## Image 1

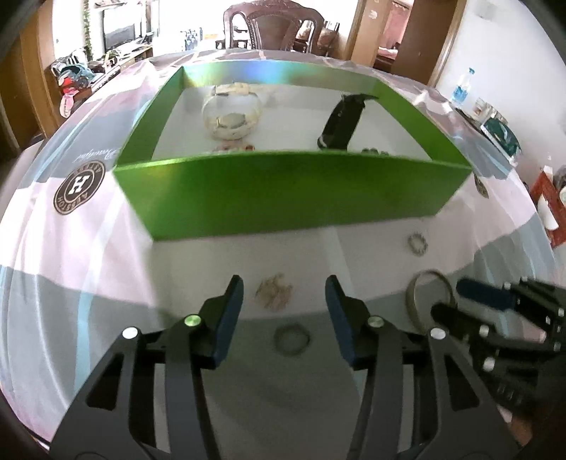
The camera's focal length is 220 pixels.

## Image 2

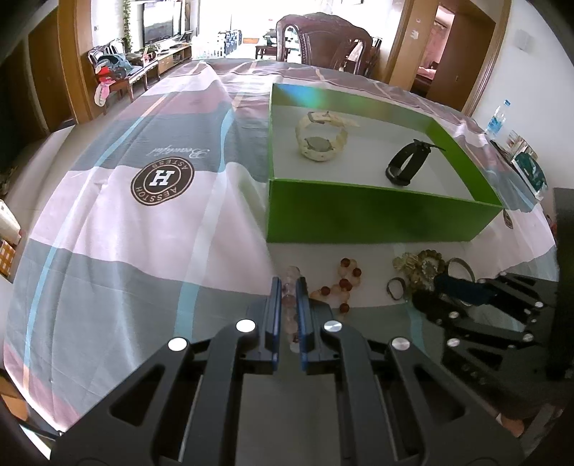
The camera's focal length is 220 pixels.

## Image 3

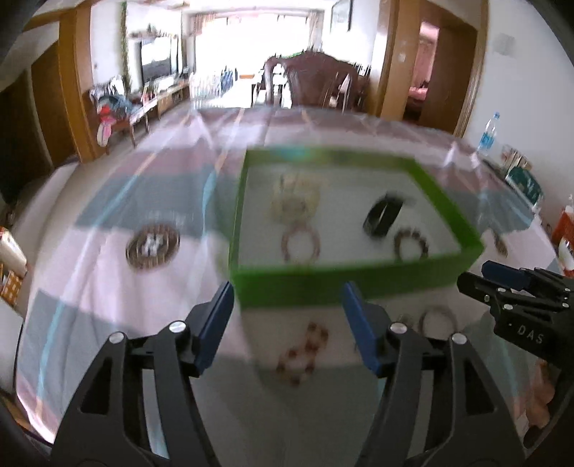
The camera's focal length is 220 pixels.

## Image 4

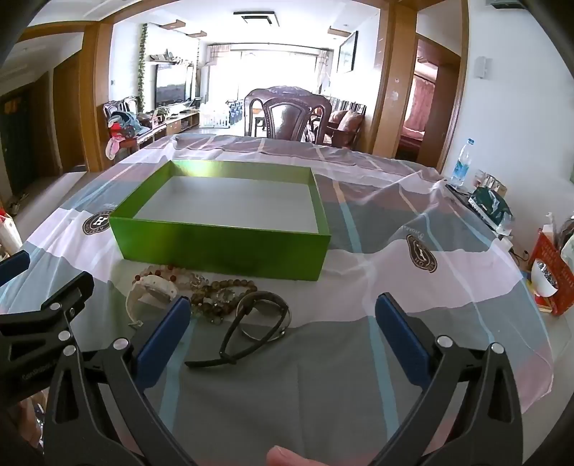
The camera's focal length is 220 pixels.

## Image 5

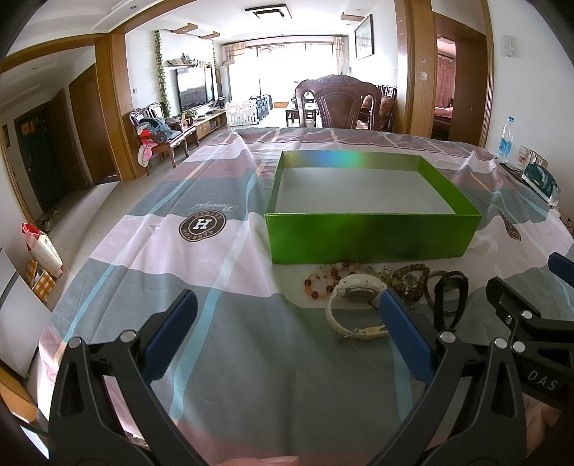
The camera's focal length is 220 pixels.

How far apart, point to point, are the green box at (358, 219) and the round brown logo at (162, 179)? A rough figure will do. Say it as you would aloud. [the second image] twenty-two centimetres
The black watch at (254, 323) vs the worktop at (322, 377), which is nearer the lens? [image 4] the worktop
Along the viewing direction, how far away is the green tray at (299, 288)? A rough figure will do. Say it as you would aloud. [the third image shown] eighteen centimetres
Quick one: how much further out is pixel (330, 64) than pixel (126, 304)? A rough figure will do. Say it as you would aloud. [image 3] sixty-three centimetres
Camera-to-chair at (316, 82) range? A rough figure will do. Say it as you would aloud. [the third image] eighty-eight centimetres
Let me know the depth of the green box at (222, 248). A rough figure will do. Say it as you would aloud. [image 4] twenty-four centimetres
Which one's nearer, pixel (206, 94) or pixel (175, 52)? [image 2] pixel (206, 94)
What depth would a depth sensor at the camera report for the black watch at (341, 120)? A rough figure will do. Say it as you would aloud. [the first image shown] eighteen centimetres
